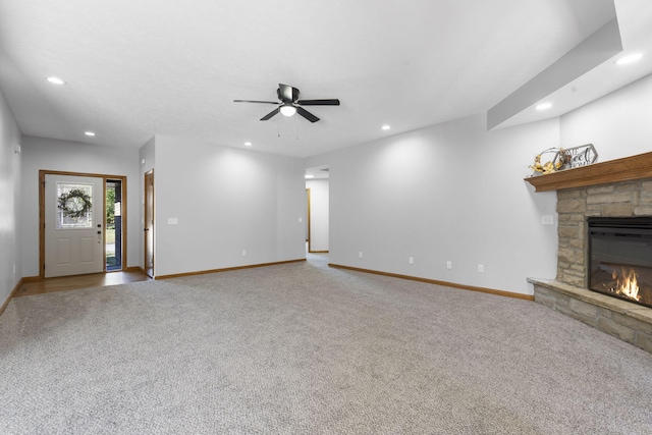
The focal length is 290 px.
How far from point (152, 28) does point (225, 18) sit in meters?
0.63

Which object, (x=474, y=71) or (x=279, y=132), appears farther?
(x=279, y=132)

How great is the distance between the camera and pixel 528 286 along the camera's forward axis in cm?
397

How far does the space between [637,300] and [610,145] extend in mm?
1613

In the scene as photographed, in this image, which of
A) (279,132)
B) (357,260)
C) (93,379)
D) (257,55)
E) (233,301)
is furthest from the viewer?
(357,260)

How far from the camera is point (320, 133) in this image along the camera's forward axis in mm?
5262

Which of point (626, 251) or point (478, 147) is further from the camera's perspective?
point (478, 147)

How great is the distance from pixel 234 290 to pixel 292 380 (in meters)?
2.72

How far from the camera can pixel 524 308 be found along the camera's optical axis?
11.8 ft

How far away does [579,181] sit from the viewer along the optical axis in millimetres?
3281

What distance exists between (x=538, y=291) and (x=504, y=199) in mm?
1317

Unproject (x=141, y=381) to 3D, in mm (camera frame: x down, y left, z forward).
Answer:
(1161, 1309, 2031)

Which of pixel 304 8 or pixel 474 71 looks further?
pixel 474 71

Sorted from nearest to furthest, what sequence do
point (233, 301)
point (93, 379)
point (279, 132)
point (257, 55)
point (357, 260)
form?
point (93, 379)
point (257, 55)
point (233, 301)
point (279, 132)
point (357, 260)

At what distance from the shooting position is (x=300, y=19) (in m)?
2.24

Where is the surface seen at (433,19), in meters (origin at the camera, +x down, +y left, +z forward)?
(-1.56, -0.85, 2.26)

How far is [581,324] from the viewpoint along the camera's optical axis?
10.1 feet

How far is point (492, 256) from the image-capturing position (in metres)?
4.27

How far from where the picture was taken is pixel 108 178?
620cm

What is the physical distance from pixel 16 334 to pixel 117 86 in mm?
2798

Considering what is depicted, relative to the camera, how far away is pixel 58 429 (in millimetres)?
1578

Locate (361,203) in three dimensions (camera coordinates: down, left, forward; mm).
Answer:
(-299, -738, 6023)

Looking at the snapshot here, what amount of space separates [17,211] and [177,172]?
8.18 ft
